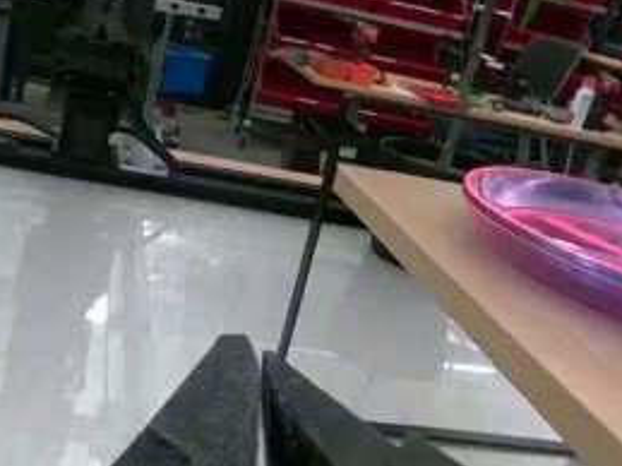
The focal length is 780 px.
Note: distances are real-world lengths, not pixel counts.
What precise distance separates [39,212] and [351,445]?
0.58m

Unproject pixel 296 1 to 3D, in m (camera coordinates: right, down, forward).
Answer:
(-0.078, -1.046, 3.552)

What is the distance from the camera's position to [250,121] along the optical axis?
3598 millimetres

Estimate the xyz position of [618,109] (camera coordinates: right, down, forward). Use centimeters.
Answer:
(120.6, -49.8, 338.2)

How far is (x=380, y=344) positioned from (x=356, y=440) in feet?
1.62

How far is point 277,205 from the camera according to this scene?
2.532 ft

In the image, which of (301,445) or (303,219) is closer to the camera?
(301,445)

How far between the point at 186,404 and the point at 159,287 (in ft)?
1.57

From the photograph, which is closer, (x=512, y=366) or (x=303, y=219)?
(x=512, y=366)

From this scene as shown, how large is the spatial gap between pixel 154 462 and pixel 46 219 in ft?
1.89

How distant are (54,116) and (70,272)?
0.769 feet

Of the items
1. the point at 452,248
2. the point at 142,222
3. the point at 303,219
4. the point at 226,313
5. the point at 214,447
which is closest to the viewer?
the point at 214,447

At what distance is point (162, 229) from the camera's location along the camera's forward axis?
0.65 meters

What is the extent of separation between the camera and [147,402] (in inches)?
16.06

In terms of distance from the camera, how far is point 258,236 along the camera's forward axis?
70.5cm

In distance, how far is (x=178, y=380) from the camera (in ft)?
1.44

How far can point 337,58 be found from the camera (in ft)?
10.89

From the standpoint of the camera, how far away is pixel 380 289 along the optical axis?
2.185 ft

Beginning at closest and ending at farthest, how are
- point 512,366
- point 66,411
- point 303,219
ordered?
point 512,366, point 66,411, point 303,219

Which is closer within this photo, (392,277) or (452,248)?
(452,248)

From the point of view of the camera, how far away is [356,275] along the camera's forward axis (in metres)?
0.68

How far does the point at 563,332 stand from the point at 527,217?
3.90 inches

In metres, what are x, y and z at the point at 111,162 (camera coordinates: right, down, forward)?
(-0.190, -0.067, 0.720)
